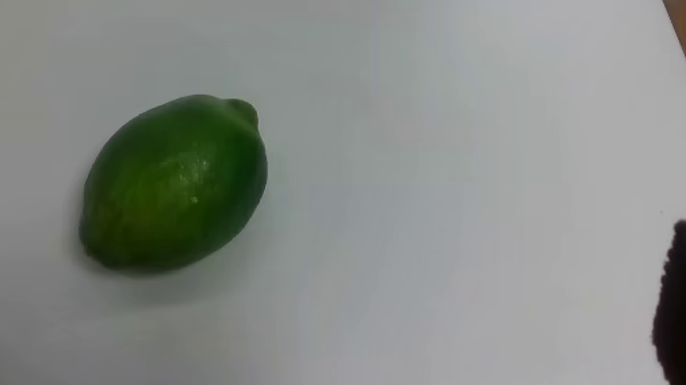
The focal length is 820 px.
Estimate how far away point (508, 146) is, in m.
0.41
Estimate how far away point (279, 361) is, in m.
0.36
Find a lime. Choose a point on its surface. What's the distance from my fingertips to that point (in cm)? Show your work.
Where the fingertips would meet: pixel (328, 281), depth ≈ 12.0 cm
Lime: pixel (177, 180), depth ≈ 33.5 cm
Ahead = object depth − fingertip depth = 33.5 − 12.0 = 21.5 cm
Right of the fingertips ≈ -5.7 cm
Down from the fingertips ≈ 1.2 cm
Total distance = √(ahead² + right² + down²) = √(21.5² + (-5.7)² + 1.2²) = 22.3 cm
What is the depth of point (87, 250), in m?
0.35
